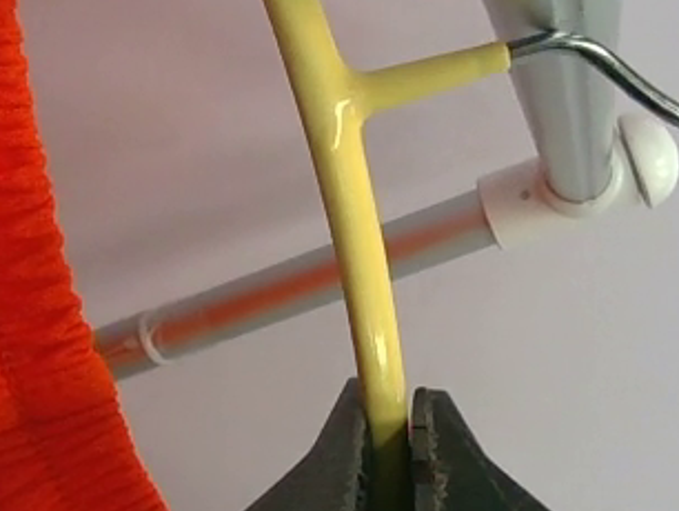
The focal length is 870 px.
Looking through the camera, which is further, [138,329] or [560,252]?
[560,252]

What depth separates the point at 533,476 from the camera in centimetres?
43.5

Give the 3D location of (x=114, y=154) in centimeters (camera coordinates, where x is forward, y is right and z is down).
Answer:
(39.6, -9.8, -4.4)

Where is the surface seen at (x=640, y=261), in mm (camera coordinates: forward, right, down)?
(391, 139, 3)

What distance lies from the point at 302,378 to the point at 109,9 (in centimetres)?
18.5

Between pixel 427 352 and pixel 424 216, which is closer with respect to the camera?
pixel 424 216

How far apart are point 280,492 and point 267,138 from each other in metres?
0.30

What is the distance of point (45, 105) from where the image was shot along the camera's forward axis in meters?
0.39

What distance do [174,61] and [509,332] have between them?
0.631 ft

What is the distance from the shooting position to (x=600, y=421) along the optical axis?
0.42 metres

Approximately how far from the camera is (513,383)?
0.42m

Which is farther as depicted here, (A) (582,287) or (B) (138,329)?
(A) (582,287)

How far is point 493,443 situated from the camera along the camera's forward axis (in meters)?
0.43

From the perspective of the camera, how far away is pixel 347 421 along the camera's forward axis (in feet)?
0.41

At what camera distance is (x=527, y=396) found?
419mm

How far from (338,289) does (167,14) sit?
144 millimetres

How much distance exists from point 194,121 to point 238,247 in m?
0.06

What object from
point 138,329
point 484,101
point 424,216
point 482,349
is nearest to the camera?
point 424,216

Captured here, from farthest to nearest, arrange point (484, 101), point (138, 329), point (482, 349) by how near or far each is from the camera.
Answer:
point (482, 349), point (484, 101), point (138, 329)

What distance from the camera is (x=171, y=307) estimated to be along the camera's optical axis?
33.1 cm

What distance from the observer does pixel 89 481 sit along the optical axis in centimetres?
18.5

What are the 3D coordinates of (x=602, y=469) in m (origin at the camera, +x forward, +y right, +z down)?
(0.430, 0.135, 0.110)

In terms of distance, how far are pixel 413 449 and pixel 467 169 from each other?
0.28 metres
